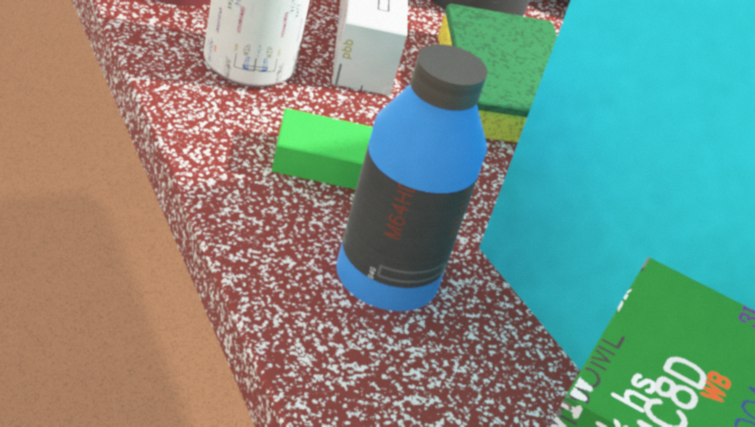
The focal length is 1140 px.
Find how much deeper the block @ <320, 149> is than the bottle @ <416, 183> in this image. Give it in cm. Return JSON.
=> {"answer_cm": 10.0}
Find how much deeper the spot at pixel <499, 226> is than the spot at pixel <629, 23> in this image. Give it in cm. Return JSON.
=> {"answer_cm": 9.8}
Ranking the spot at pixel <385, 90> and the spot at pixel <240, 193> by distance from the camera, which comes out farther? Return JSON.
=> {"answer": "spot at pixel <385, 90>"}
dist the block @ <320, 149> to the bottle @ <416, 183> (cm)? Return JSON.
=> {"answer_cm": 11.2}
